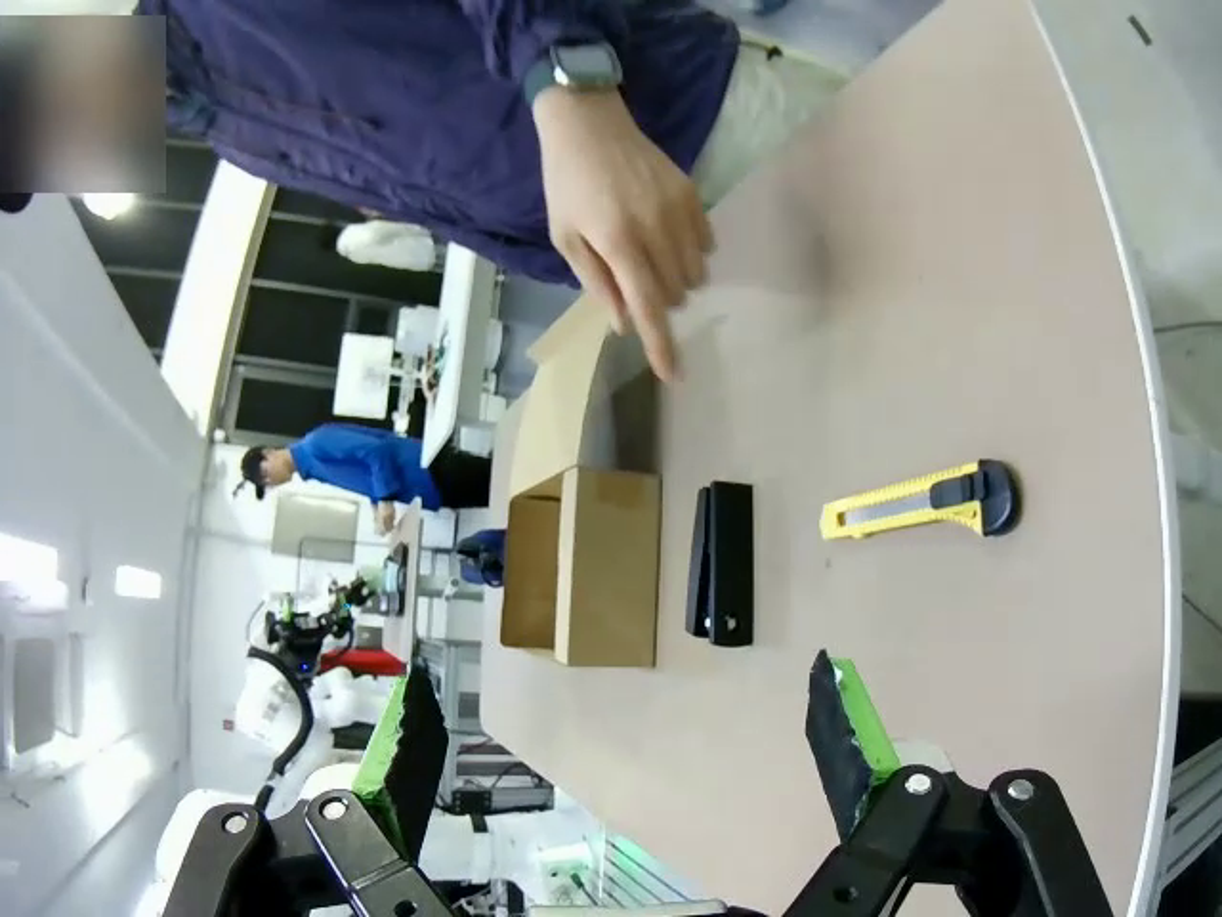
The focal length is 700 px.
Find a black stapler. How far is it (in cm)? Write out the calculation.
Position in the image: (718, 574)
Endpoints: (719, 482), (719, 644)
Apparent size = 644 - 482 = 162 px
Physical size: about 11.8 cm
Depth = focal length * physical size / apparent size = 700 * 11.8 / 162 = 51.0 cm
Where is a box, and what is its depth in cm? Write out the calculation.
Position in the image: (583, 533)
Endpoints: (576, 666), (587, 469)
Apparent size = sqrt((587 - 576)^2 + (666 - 469)^2) = 197 px
Physical size: about 17.6 cm
Depth = focal length * physical size / apparent size = 700 * 17.6 / 197 = 62.5 cm
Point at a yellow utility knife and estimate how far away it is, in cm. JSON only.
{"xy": [974, 495], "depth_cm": 31.0}
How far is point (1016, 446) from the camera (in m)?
0.30
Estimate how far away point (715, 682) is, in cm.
53.0
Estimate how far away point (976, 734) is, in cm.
29.6
